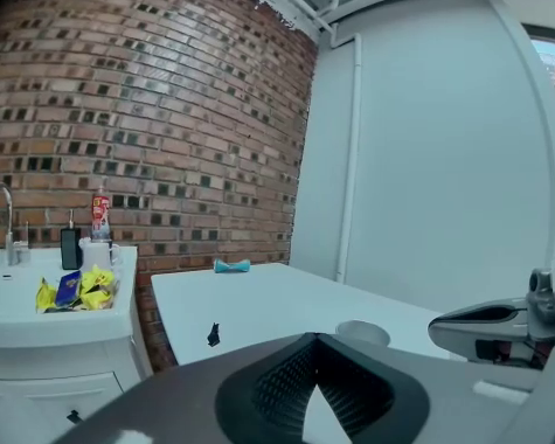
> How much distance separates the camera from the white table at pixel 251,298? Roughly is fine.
Somewhere near 0.47 m.
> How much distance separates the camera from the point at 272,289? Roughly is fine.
Somewhere near 0.55 m.
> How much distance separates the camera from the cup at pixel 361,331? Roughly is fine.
Somewhere near 0.20 m.
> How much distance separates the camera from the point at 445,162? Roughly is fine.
Somewhere near 0.51 m.
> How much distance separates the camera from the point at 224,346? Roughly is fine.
Somewhere near 0.26 m.
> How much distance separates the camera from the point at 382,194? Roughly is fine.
Somewhere near 0.72 m.
